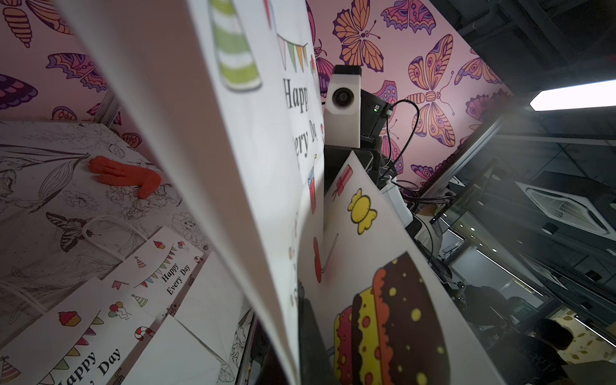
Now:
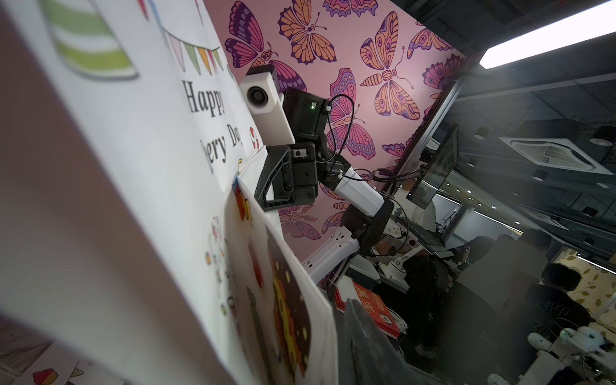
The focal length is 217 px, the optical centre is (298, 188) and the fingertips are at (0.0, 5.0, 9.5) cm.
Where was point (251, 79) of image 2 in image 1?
[341, 80]
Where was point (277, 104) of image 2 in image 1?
[358, 107]
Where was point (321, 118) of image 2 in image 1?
[379, 121]
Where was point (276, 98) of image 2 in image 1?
[359, 101]
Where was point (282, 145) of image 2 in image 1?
[345, 146]
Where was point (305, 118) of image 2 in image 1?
[366, 119]
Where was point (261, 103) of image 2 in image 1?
[344, 105]
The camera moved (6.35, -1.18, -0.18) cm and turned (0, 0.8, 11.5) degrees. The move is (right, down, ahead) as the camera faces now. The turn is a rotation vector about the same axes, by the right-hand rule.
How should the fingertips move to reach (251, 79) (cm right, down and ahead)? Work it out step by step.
In image 1: (341, 80)
Lens distortion: small
With the camera's turn undone = (341, 80) rotated by (0, -0.8, -11.5) degrees = (316, 74)
Shift in x = 316 - 251 = 65 px
Pixels from centre = 316 - 298 = 18 px
Depth = (focal length * move right - pixels from centre * move ahead) / shift = (217 * 6.35 - 18 * (-0.18)) / 65 = (1377.95 - (-3.24)) / 65 = 1381.19 / 65 = 21.2 cm
Right of the camera ≈ -4.6 cm
Down from the camera ≈ -10.0 cm
Offset = (right, down, depth) - fingertips = (-4.6, -10.0, 21.2) - (0.0, 5.0, 9.5) = (-4.6, -15.0, 11.7) cm
Between the fingers? no
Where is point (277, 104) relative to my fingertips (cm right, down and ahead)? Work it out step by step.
In image 1: (358, 107)
Lens distortion: small
With the camera's turn undone = (358, 107) rotated by (0, -0.8, -11.5) degrees = (338, 97)
Shift in x = 338 - 277 = 61 px
Pixels from centre = 338 - 298 = 40 px
Depth = (focal length * move right - pixels from centre * move ahead) / shift = (217 * 6.35 - 40 * (-0.18)) / 61 = (1377.95 - (-7.2)) / 61 = 1385.15 / 61 = 22.7 cm
Right of the camera ≈ -2.2 cm
Down from the camera ≈ -8.3 cm
Offset = (right, down, depth) - fingertips = (-2.2, -8.3, 22.7) - (0.0, 5.0, 9.5) = (-2.2, -13.3, 13.2) cm
Between the fingers? no
